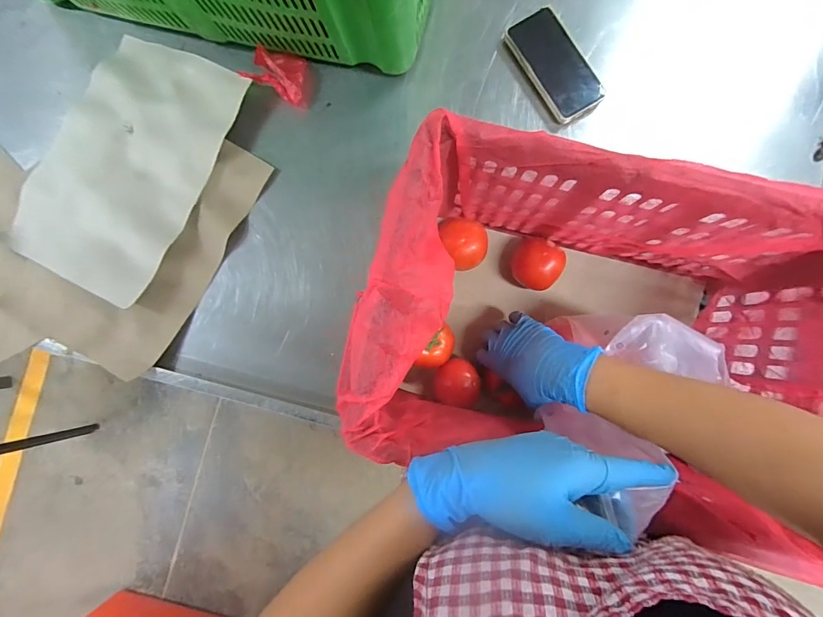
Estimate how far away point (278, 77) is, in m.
0.53
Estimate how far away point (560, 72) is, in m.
0.53
